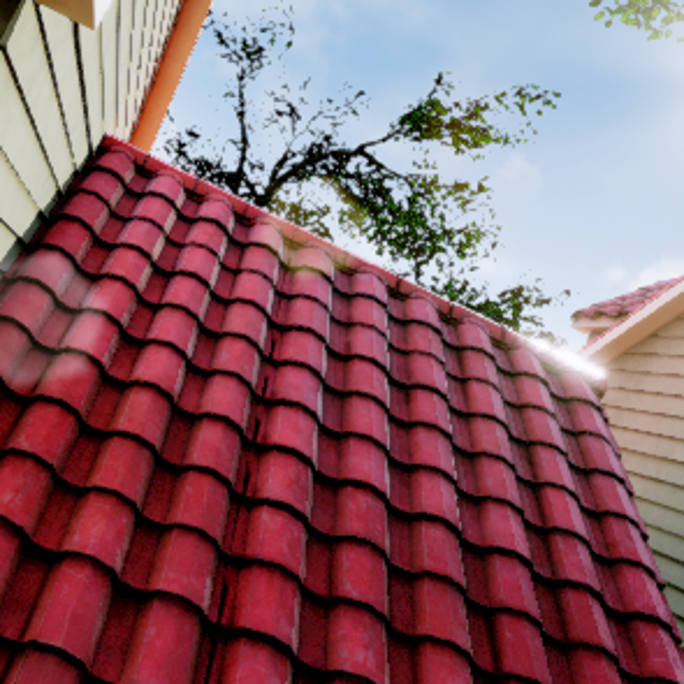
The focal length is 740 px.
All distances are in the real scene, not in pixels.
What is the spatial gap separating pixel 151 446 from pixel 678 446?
270 inches

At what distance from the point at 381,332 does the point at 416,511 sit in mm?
1684

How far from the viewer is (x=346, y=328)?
6391mm

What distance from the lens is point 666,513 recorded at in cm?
909

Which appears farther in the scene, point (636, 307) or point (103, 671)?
point (636, 307)

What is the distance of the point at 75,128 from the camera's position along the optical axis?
15.5ft

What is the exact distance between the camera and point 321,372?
18.6 ft

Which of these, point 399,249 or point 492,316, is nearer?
point 399,249

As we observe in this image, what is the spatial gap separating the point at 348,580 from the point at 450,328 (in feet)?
10.7

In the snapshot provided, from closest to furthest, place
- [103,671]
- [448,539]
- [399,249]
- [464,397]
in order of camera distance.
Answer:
[103,671]
[448,539]
[464,397]
[399,249]

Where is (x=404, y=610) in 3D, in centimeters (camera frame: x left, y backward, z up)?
(-32, -475, -157)

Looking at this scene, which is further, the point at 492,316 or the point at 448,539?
the point at 492,316

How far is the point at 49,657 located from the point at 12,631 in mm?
218

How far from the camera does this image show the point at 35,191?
4377 mm

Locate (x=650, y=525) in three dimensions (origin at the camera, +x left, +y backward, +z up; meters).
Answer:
(-3.23, -9.23, -1.93)

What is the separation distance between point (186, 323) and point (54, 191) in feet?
4.60

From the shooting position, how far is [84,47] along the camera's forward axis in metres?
3.76

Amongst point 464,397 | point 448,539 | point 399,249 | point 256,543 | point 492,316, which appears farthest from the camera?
point 492,316

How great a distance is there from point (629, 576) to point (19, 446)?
4.40m

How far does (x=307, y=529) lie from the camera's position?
4.75 meters

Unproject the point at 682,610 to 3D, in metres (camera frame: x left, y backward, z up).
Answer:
(-3.20, -8.41, -2.56)

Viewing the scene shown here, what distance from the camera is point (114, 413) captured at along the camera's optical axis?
4481mm

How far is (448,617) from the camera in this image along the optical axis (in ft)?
15.7
